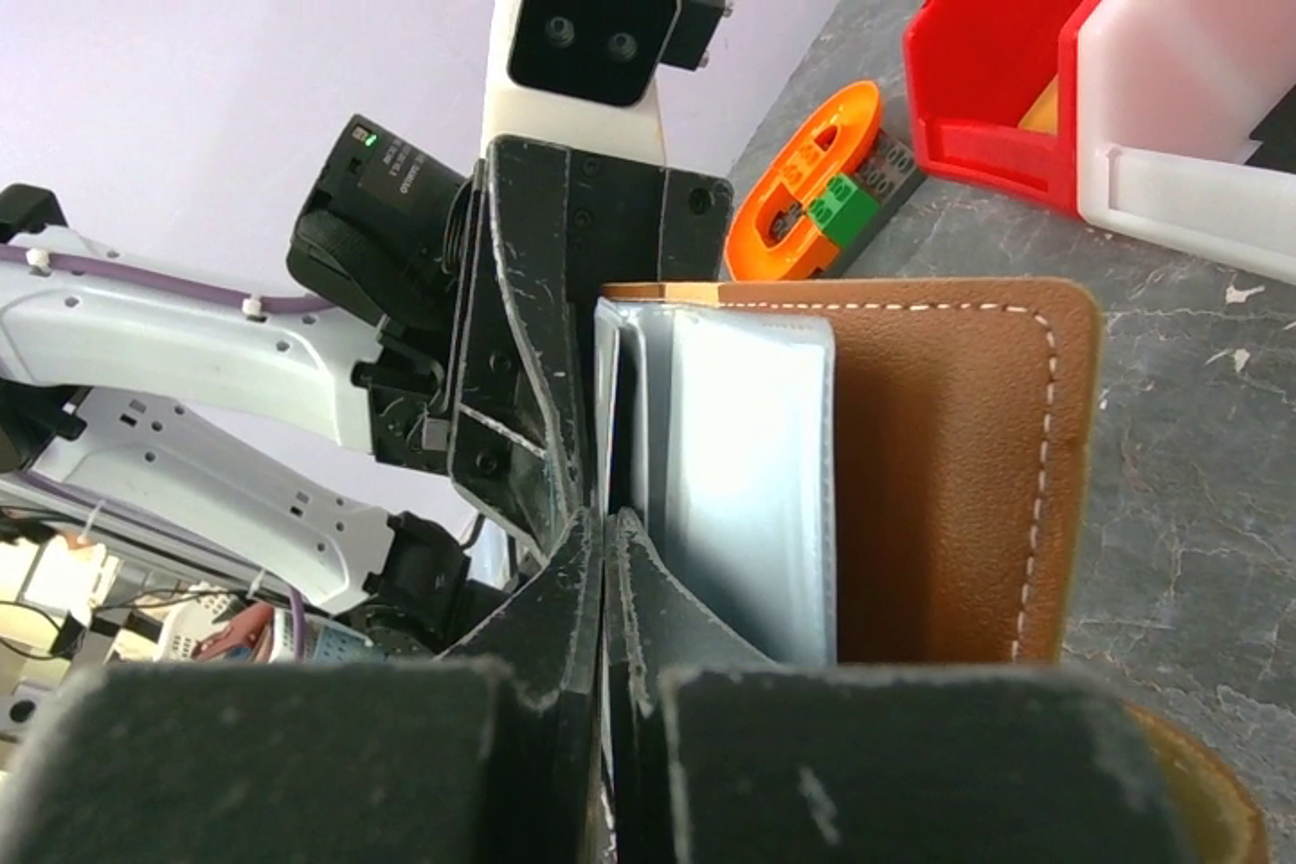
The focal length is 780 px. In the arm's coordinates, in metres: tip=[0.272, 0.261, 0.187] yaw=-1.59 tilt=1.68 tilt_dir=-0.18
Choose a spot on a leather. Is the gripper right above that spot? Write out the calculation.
Leather: at (963, 351)
Going straight down, the gripper lands at: (1123, 783)
Offset right in the picture ≈ 0.068 m (measured in the arm's xy plane; from this camera angle, the point appears left of the landing spot)
Offset up in the picture ≈ -0.010 m (measured in the arm's xy plane; from this camera angle, the point appears above the landing spot)
Picture right, in the arm's axes = (cos(yaw), sin(yaw)) = (cos(-1.59), sin(-1.59)) = (-0.019, -1.000)
Picture up, in the arm's axes = (-sin(yaw), cos(yaw)) = (1.000, -0.019)
Move = offset right × picture right + offset up × picture up = 0.068 × (-0.019, -1.000) + (-0.010) × (1.000, -0.019) = (-0.011, -0.068) m
New position = tip + move = (0.272, 0.261) + (-0.011, -0.068) = (0.261, 0.193) m
Distance to move = √((-0.011)² + (-0.068)²) = 0.069 m
Lined up (within 0.02 m)? 0.069 ≥ 0.02, so no
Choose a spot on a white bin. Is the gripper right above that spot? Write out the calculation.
White bin: at (1192, 63)
Going straight down, the gripper lands at: (1123, 783)
Offset right in the picture ≈ 0.147 m
Offset up in the picture ≈ 0.171 m
Picture right, in the arm's axes = (cos(yaw), sin(yaw)) = (cos(-1.59), sin(-1.59)) = (-0.019, -1.000)
Picture up, in the arm's axes = (-sin(yaw), cos(yaw)) = (1.000, -0.019)
Move = offset right × picture right + offset up × picture up = 0.147 × (-0.019, -1.000) + 0.171 × (1.000, -0.019) = (0.168, -0.150) m
New position = tip + move = (0.272, 0.261) + (0.168, -0.150) = (0.440, 0.111) m
Distance to move = √(0.168² + (-0.150)²) = 0.225 m
Lined up (within 0.02 m)? 0.225 ≥ 0.02, so no
